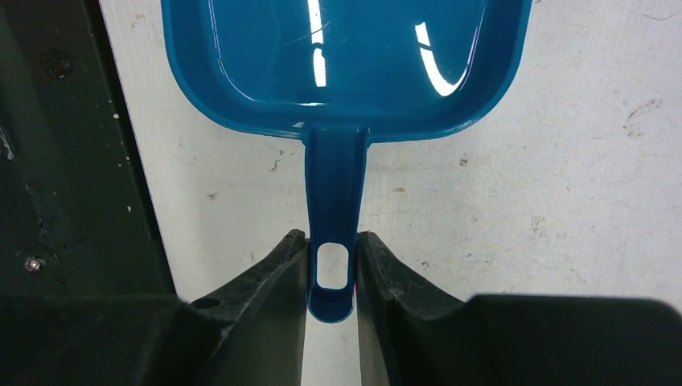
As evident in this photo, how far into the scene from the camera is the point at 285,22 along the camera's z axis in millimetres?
133

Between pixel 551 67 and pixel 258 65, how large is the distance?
166mm

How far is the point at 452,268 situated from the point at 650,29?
0.18m

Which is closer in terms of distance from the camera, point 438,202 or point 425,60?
point 425,60

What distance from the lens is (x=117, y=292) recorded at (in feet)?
0.79

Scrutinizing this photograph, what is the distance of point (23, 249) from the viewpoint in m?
0.22

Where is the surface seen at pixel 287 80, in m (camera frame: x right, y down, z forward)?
(-0.020, -0.044, 0.136)

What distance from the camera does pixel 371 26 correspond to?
0.14 metres

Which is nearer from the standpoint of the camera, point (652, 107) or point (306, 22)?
point (306, 22)

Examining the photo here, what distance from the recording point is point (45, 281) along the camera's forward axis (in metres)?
0.23

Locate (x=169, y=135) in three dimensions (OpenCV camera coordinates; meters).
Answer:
(-0.096, -0.032, 0.198)

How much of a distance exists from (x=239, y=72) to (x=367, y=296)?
0.309 ft

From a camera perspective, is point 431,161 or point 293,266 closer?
point 293,266

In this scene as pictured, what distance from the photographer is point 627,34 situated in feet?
0.63

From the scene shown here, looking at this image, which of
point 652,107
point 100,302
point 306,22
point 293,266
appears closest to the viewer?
point 100,302

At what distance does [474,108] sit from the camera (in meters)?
0.13

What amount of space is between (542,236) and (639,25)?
0.14m

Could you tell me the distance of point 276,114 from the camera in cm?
13.5

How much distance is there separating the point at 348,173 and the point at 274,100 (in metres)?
0.04

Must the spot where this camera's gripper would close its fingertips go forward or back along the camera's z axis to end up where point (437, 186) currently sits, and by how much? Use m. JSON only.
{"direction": "forward", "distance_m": 0.074}

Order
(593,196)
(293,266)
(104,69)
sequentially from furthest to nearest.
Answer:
(593,196)
(104,69)
(293,266)

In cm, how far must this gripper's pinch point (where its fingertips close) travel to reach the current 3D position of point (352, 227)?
2.1

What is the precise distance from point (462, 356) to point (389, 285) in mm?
49

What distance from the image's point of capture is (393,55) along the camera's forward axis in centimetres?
13.9

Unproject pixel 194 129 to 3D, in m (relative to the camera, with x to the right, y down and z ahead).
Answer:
(-0.082, -0.036, 0.198)

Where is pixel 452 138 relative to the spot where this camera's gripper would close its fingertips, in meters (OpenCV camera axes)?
(0.072, -0.051, 0.061)

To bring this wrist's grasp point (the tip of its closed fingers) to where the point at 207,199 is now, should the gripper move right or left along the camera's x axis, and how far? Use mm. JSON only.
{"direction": "left", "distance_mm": 78}
